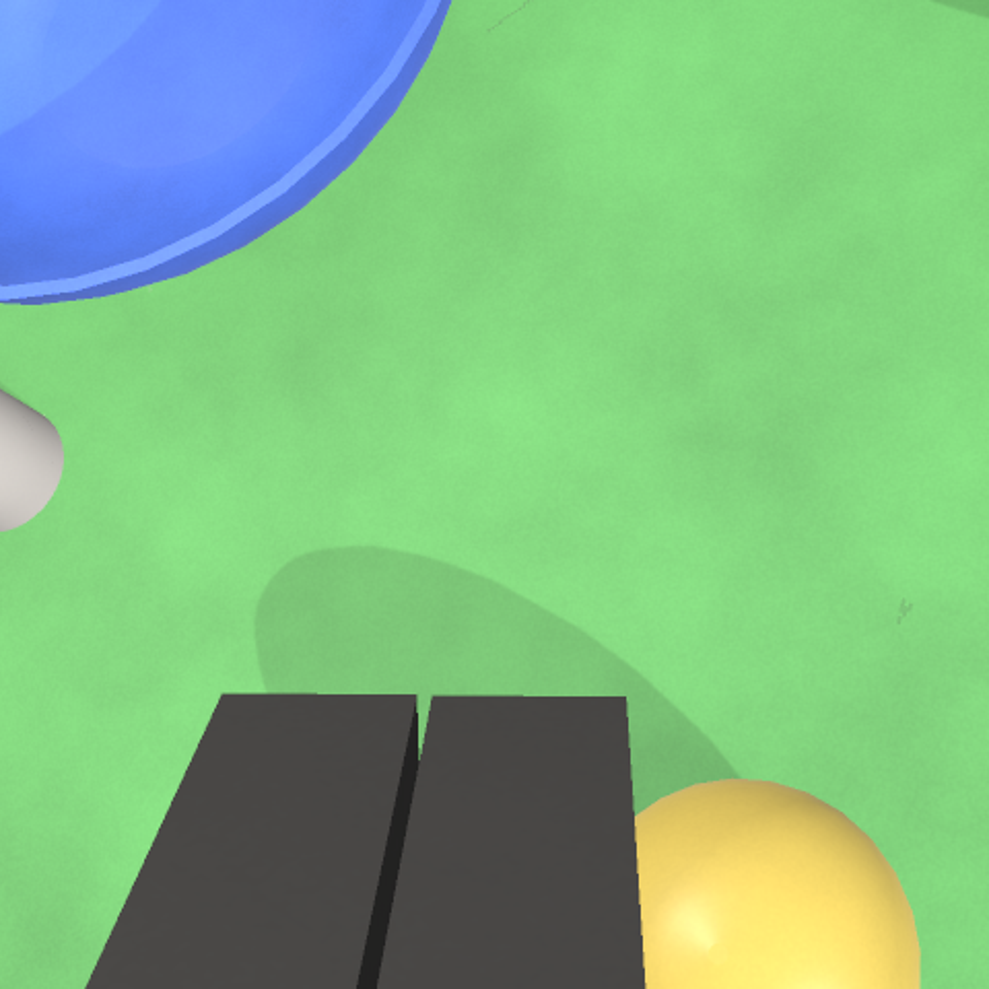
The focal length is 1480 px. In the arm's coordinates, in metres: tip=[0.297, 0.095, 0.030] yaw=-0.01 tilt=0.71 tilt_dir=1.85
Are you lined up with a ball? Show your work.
Ball: at (767, 895)
Going straight down, the gripper lands at: (691, 887)
Gap right in the picture ≈ 0.011 m
Gap up in the picture ≈ -0.001 m
Picture right, in the arm's axes = (cos(yaw), sin(yaw)) = (cos(-0.01), sin(-0.01)) = (1.000, -0.010)
Picture up, in the arm's axes = (-sin(yaw), cos(yaw)) = (0.010, 1.000)
Move = gap right · picture right + gap up · picture up = 0.011 · (1.000, -0.010) + (-0.001) · (0.010, 1.000) = (0.011, -0.001) m
Goal = tip + move = (0.297, 0.095) + (0.011, -0.001) = (0.308, 0.094) m
Distance to move = √(0.011² + (-0.001)²) = 0.011 m
Lined up (within 0.02 m)? 0.011 < 0.02, so yes
